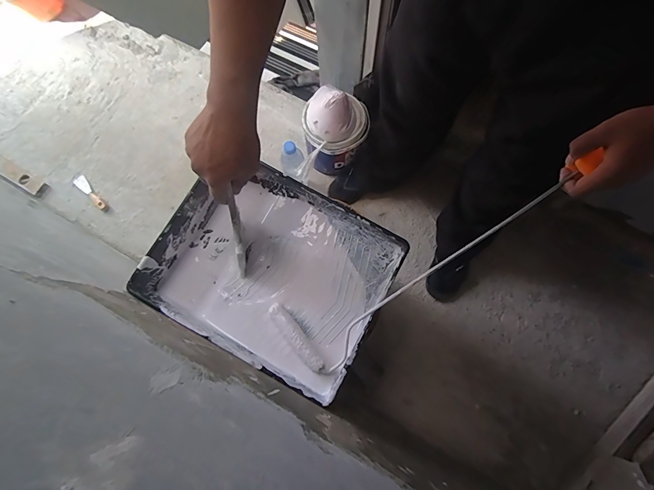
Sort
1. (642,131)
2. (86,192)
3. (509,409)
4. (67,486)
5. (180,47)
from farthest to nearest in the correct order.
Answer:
1. (180,47)
2. (86,192)
3. (509,409)
4. (642,131)
5. (67,486)

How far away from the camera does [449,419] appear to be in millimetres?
931

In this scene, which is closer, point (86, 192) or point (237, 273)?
point (237, 273)

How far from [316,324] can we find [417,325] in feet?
1.778

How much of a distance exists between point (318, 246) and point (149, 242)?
78.4cm

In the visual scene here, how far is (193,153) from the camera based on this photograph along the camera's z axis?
412 mm

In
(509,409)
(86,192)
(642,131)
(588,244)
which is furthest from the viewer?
(86,192)

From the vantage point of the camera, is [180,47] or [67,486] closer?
[67,486]

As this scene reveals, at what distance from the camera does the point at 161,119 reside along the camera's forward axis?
1260 mm

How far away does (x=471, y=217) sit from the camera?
868 mm

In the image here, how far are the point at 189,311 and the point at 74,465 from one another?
1.530ft

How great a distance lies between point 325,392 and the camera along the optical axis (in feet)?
1.716

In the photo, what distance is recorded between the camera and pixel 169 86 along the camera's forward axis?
51.60 inches

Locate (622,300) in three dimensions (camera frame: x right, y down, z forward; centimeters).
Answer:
(87.5, 16.2, 103.3)

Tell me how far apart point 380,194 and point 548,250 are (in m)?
0.536

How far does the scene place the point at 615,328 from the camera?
100.2 centimetres

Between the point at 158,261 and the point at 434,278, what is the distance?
75.7cm

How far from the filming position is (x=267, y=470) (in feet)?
0.720

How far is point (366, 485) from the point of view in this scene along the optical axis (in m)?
0.305

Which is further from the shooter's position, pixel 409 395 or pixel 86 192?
pixel 86 192

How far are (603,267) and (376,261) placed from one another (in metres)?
0.888

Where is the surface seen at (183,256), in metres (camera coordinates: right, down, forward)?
(-0.255, 0.020, 0.619)

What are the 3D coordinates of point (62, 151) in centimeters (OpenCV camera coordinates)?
(-96.4, -34.3, 125.4)
